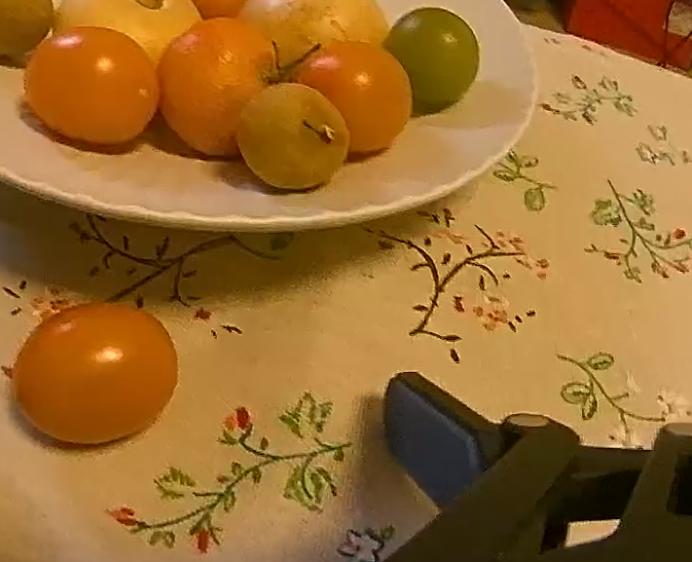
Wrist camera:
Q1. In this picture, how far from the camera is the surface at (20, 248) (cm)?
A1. 18.4

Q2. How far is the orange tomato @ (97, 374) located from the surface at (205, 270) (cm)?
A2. 5.4

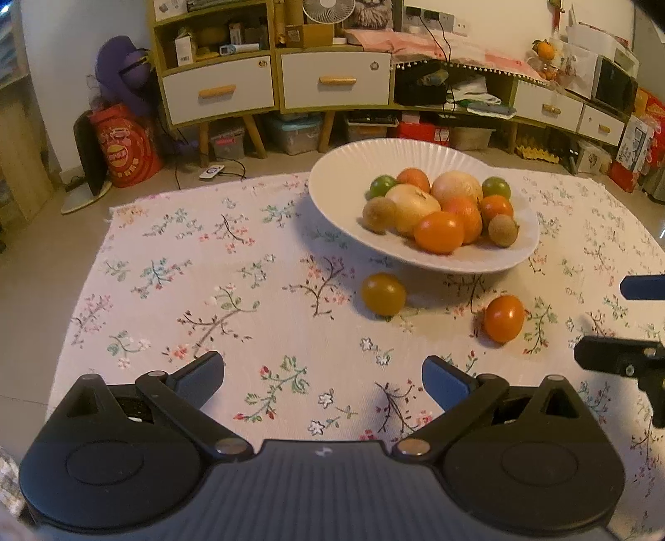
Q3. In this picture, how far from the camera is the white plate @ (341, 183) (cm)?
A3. 27.5

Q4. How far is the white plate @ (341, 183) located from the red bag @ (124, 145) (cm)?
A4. 106.9

